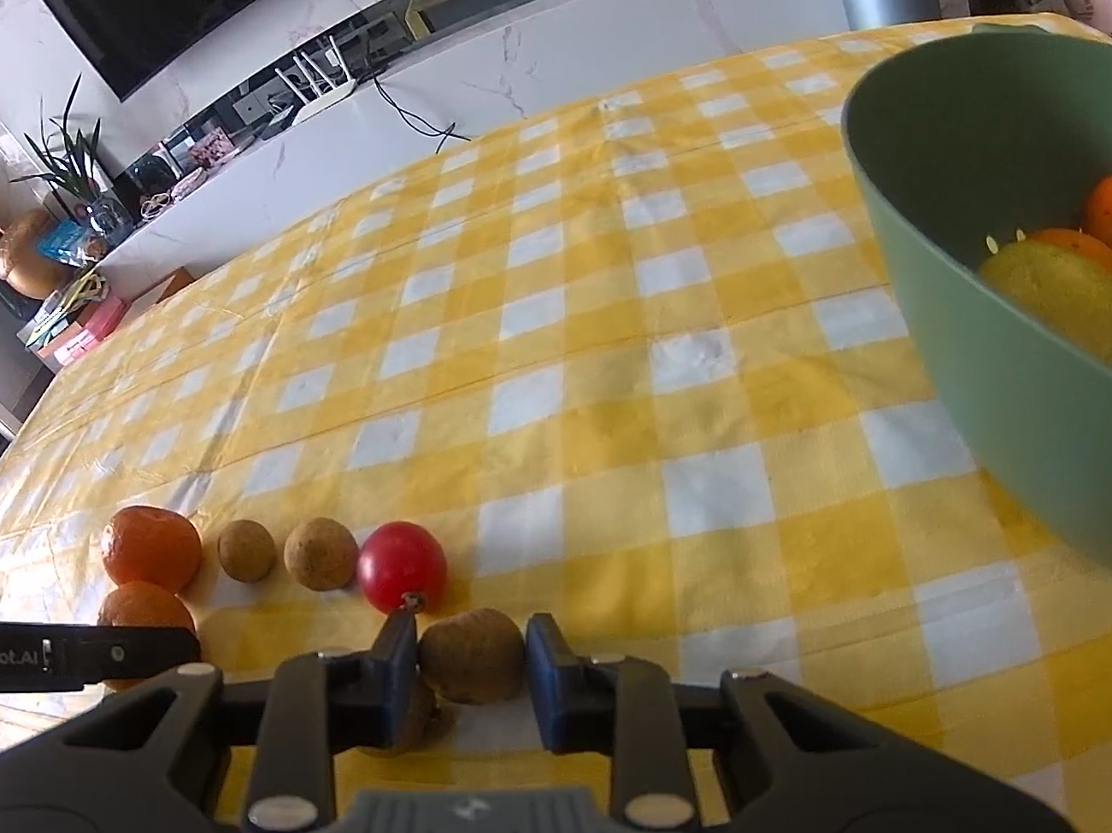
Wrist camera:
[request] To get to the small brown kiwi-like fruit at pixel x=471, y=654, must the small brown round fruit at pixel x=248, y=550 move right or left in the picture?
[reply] right
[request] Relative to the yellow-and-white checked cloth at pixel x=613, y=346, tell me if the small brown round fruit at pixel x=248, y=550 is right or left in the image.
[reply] left
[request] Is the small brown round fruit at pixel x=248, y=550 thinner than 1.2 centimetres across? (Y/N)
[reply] N.
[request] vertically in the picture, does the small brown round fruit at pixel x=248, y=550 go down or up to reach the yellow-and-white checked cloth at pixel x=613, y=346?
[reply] up
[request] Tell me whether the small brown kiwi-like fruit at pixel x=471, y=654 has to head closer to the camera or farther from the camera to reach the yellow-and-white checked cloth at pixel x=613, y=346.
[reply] farther
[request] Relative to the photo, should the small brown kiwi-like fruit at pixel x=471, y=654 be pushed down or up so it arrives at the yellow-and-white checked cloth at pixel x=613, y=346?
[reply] up
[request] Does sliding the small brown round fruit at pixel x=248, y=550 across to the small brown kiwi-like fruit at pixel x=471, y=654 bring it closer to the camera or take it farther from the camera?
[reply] closer
